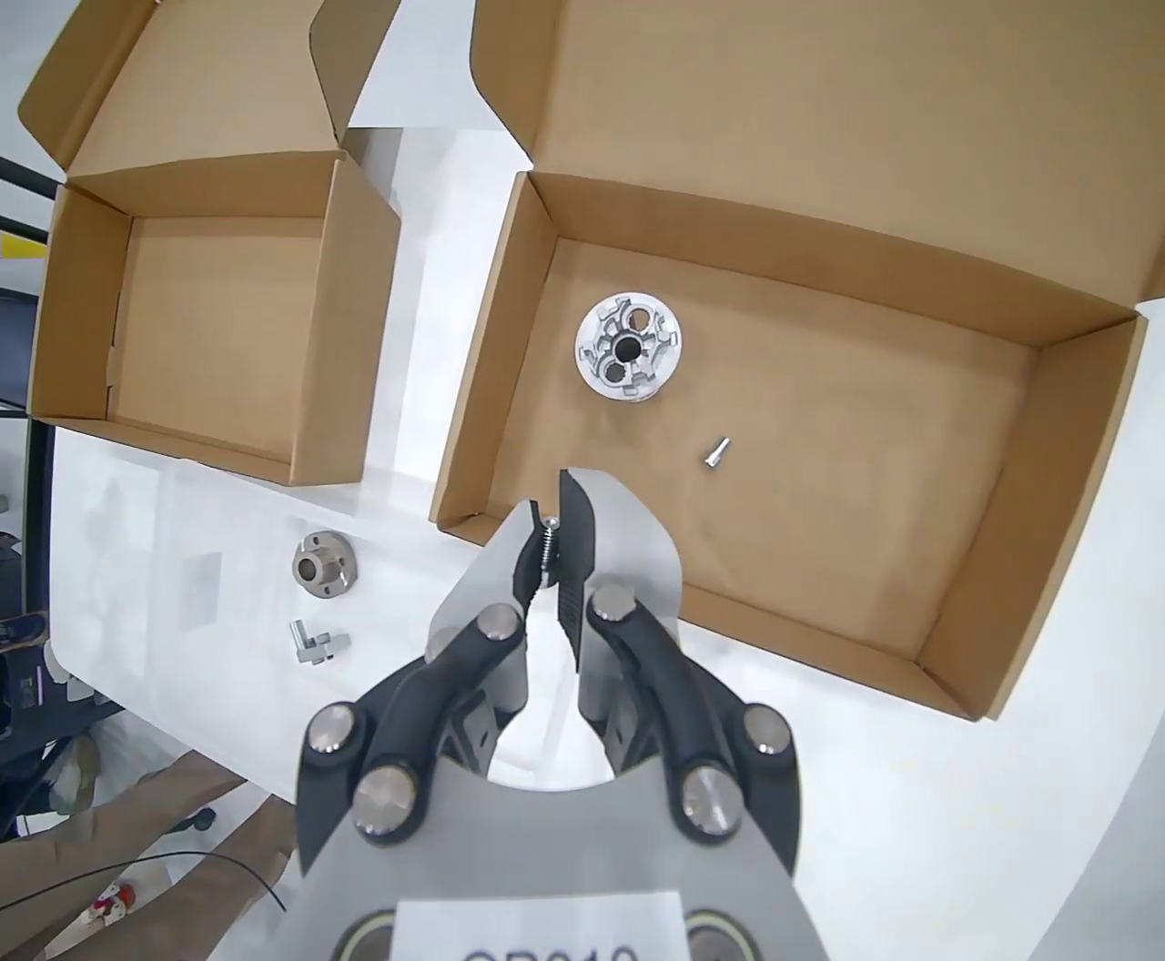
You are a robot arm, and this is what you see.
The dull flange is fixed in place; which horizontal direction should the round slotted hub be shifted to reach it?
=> left
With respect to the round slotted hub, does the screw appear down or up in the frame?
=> down
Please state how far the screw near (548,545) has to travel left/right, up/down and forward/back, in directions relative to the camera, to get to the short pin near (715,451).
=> 10.0cm to the right, 3.4cm up, 17.1cm forward
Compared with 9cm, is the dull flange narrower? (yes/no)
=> yes
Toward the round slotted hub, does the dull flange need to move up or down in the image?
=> up
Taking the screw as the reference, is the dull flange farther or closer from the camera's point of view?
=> farther
